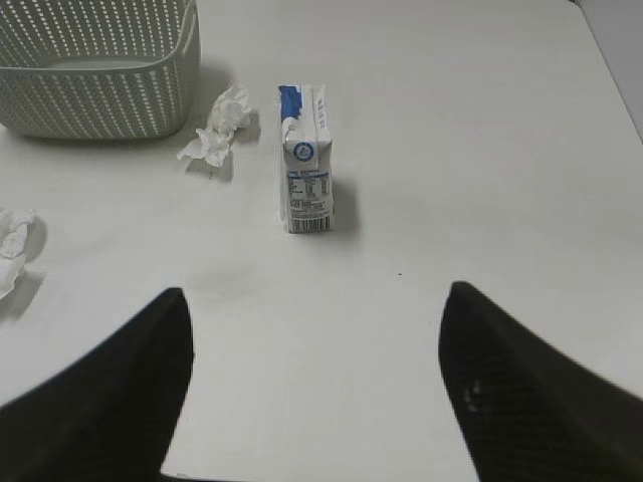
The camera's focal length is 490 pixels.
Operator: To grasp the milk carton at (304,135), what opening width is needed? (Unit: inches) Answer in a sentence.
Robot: Width-wise, the milk carton at (304,135) comes in at 1.3 inches.
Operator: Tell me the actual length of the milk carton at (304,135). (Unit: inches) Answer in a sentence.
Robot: Measured along its longest side, the milk carton at (304,135) is about 4.3 inches.
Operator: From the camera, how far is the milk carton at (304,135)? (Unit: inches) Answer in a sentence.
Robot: The camera depth at the milk carton at (304,135) is 12.1 inches.
